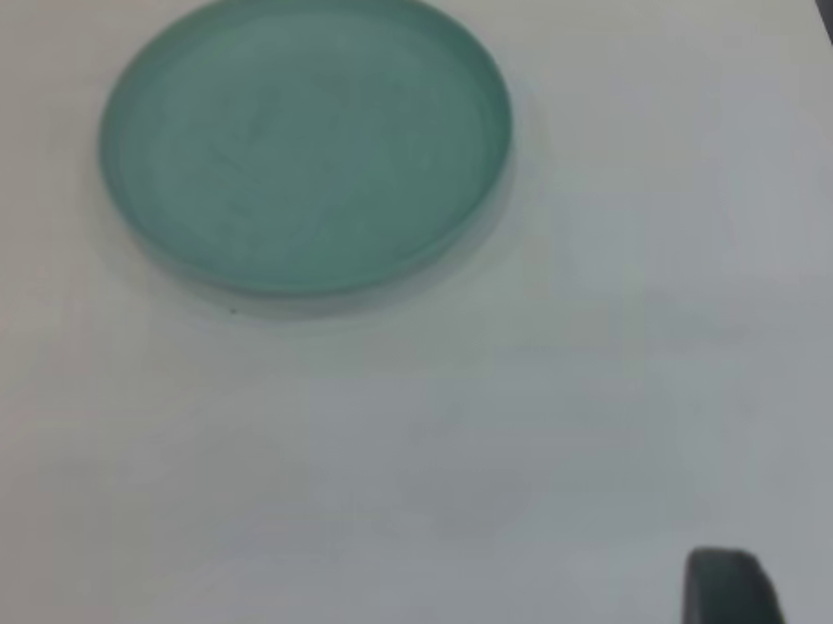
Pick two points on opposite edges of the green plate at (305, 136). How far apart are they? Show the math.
Actual size ≈ 20.5 cm
Edges: (100, 137), (509, 137)
Size in pixels = 509 − 100 = 409 px
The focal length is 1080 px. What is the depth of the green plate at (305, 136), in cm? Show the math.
Depth = focal length × actual size / size in pixels = 1080 × 20.5 / 409 = 54.1 cm
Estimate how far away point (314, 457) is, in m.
0.475
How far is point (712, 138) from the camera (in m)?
0.571
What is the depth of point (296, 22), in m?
0.602
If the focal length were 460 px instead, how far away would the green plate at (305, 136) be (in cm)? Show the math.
Depth = focal length × actual size / size in pixels = 460 × 20.5 / 409 = 23.1 cm
